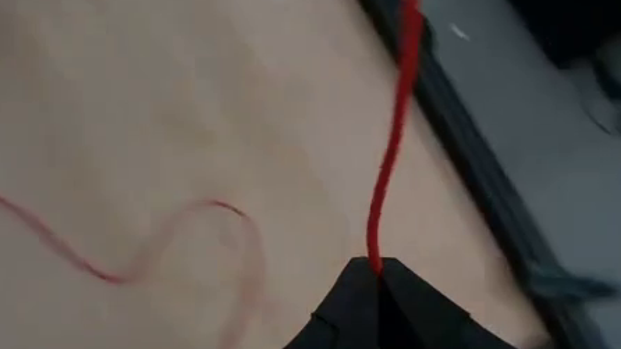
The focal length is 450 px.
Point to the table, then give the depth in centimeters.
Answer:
[92,328], 24.3 centimeters

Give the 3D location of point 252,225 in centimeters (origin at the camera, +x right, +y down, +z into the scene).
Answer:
(-3.8, 3.4, 30.0)

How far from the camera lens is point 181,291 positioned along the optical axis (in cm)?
26.8

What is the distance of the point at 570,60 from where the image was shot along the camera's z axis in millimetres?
1852

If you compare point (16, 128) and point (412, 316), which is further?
point (16, 128)

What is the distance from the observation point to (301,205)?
320 mm

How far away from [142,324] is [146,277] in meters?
0.027

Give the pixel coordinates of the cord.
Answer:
[396,128]

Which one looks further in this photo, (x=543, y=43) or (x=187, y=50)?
(x=543, y=43)

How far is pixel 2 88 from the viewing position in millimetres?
270

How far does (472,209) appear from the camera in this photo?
38.5 cm

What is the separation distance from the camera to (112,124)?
287 mm

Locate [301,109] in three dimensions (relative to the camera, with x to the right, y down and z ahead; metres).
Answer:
(-0.007, -0.049, 0.350)

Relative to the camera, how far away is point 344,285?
0.281 ft

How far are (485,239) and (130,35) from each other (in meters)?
0.316

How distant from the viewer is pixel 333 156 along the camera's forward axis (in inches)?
13.62

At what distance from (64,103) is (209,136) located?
87 millimetres

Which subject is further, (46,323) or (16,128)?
(16,128)

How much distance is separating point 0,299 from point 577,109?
2140mm
